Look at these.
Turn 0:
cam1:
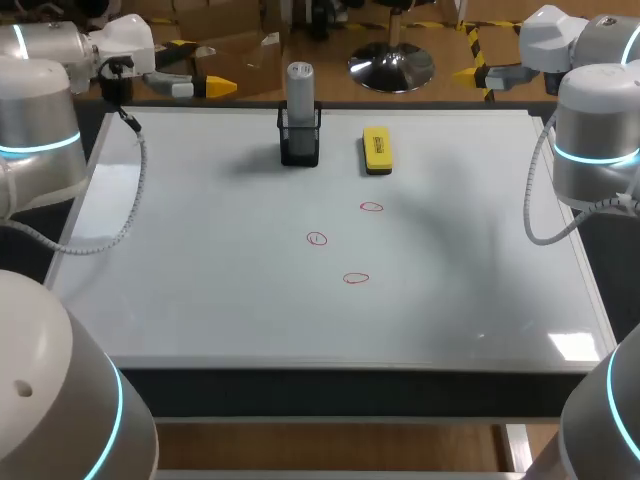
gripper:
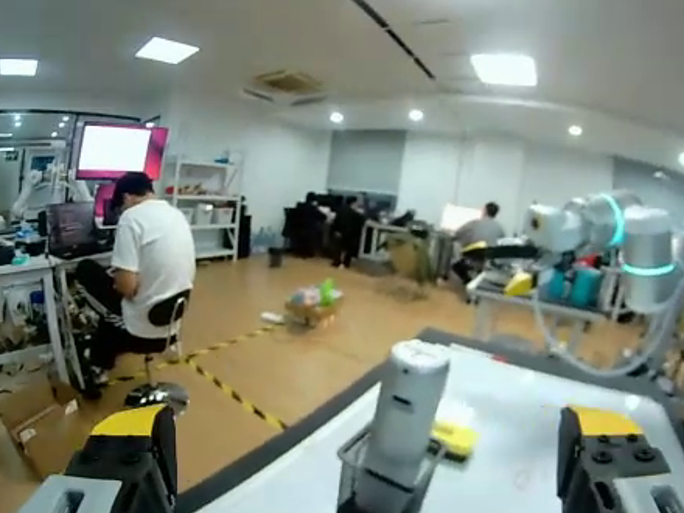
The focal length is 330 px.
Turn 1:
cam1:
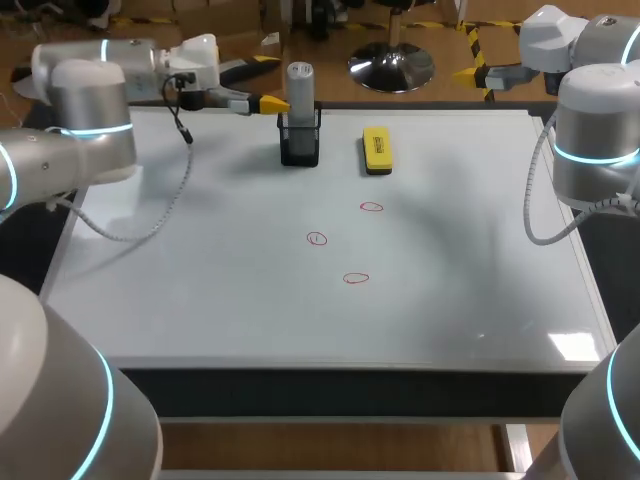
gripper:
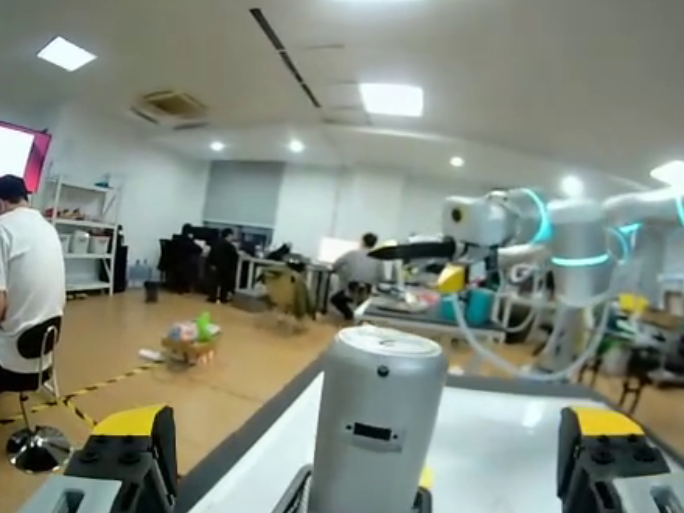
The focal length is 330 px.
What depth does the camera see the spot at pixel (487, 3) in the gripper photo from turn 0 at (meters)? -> 1.64 metres
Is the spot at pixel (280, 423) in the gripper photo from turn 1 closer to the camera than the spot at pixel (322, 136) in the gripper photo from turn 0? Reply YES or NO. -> YES
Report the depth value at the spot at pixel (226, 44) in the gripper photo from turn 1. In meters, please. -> 2.26 metres
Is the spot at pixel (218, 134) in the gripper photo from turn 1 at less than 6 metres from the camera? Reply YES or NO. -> YES
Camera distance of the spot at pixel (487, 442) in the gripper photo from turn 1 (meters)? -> 0.37 metres
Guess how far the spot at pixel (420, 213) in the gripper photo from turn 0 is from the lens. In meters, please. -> 5.40 metres
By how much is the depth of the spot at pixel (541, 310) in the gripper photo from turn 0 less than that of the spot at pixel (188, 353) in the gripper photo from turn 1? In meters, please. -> 0.95 metres
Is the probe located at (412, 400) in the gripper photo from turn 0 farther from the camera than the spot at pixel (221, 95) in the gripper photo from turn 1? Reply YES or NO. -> NO
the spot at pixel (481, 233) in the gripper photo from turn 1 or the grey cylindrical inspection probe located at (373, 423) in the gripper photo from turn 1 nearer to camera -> the grey cylindrical inspection probe located at (373, 423) in the gripper photo from turn 1
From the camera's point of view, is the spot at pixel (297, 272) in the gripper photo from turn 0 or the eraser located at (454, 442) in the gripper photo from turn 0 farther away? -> the spot at pixel (297, 272) in the gripper photo from turn 0
